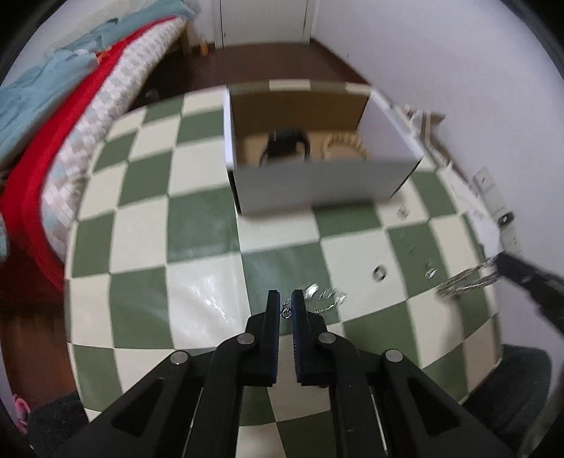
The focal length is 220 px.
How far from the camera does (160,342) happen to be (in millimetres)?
162

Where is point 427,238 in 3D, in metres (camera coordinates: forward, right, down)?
(0.224, 0.176, -0.001)

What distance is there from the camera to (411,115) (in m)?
0.57

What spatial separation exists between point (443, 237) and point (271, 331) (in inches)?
10.33

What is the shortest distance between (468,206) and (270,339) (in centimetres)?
81.7

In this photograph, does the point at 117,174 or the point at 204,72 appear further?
the point at 204,72

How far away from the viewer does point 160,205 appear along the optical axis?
0.21 meters

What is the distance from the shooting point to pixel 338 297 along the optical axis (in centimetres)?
19.2

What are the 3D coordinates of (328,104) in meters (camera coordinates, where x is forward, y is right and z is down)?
(0.236, 0.057, -0.174)

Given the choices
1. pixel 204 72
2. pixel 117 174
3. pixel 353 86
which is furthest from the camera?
pixel 204 72

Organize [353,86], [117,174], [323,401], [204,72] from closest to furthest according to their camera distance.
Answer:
[323,401]
[117,174]
[353,86]
[204,72]

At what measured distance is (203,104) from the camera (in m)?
0.29

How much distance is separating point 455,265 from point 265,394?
0.873 feet

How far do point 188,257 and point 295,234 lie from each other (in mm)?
108

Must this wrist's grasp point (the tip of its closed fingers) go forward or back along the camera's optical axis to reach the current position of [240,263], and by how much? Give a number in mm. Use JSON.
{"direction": "forward", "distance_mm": 68}

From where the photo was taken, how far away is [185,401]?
4.6 cm

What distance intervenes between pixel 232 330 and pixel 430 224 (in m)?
0.26

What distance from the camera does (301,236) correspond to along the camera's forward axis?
21.2 cm

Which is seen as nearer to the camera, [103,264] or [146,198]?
[103,264]

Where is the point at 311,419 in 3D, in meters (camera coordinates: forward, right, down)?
(0.145, 0.025, 0.164)

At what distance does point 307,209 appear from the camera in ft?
0.74

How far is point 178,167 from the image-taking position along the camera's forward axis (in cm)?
23.7

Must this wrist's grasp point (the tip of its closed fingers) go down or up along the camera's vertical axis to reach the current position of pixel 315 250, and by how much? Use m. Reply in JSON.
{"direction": "up", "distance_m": 0.024}

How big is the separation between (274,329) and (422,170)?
321mm

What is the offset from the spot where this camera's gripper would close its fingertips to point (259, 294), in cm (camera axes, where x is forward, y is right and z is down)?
(5.8, -2.2, 1.4)

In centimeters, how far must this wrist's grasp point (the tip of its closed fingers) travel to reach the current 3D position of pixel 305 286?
6.7

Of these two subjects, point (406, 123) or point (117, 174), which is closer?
point (117, 174)
